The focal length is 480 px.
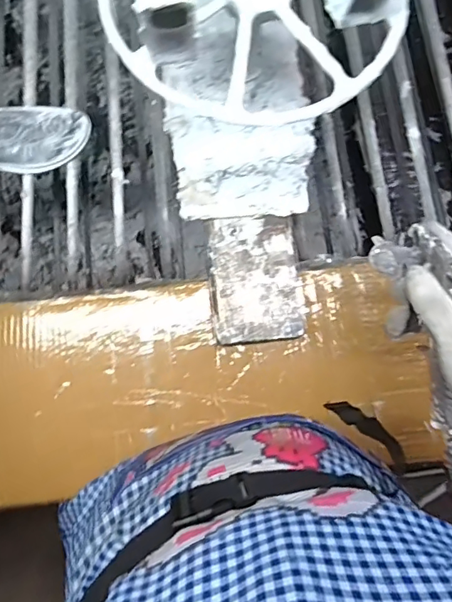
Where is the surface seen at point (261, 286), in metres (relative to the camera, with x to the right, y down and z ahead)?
(0.044, -0.021, 0.609)

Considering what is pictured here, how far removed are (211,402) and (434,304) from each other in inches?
12.84

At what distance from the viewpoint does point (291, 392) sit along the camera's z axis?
631mm

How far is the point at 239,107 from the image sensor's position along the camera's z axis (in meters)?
0.396

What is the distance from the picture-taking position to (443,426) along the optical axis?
16.71 inches

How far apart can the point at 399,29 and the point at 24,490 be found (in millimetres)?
645

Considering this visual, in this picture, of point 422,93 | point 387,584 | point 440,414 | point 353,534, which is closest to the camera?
point 387,584

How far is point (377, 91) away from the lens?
1.062 meters

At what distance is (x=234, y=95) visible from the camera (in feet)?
1.300

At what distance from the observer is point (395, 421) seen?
626 millimetres

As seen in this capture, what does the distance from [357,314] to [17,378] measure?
43.6 cm

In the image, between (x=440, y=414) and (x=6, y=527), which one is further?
(x=6, y=527)

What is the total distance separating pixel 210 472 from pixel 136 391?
261 mm

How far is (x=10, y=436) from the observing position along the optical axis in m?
0.617

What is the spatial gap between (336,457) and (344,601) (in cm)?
15.9

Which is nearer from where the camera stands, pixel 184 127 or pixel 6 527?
pixel 184 127

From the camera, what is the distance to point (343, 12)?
1.262 ft

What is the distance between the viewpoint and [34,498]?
611 mm

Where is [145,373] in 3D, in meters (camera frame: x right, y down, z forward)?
(-0.101, 0.085, 0.623)

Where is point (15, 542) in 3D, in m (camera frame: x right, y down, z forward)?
(-0.572, 0.641, 1.431)

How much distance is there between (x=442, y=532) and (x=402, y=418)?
0.324 metres

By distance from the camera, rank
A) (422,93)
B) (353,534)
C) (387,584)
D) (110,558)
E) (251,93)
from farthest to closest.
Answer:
(422,93)
(251,93)
(110,558)
(353,534)
(387,584)

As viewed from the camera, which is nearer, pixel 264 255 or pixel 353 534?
pixel 353 534
